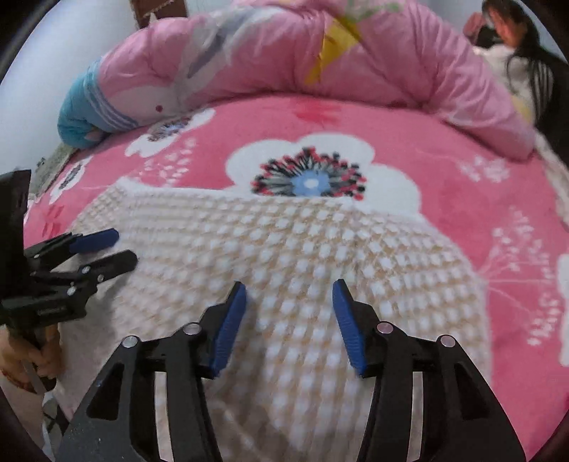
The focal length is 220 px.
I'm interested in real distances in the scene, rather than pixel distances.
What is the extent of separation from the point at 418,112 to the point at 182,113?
1.984 feet

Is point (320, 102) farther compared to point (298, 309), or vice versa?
point (320, 102)

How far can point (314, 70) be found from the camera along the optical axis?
35.3 centimetres

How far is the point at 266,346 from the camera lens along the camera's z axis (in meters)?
0.107

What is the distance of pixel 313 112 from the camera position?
362mm

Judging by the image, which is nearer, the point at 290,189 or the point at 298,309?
the point at 298,309

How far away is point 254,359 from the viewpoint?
10.2 centimetres

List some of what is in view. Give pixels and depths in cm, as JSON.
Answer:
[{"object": "quilt", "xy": [285, 53], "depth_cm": 34.0}]

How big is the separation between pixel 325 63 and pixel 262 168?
0.275m

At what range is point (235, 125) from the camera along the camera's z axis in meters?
0.366

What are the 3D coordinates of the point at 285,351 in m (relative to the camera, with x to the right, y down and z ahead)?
(-0.003, 0.063, 0.105)

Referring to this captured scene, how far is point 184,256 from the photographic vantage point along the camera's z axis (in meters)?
0.148

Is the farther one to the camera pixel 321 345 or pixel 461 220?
pixel 461 220

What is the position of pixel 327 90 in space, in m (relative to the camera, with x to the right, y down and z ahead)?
(0.078, -0.303, 0.388)

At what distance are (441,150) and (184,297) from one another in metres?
0.398

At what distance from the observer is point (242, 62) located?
36.6 centimetres

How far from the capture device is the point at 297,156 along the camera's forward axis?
28.6 centimetres

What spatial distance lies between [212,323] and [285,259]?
71 mm
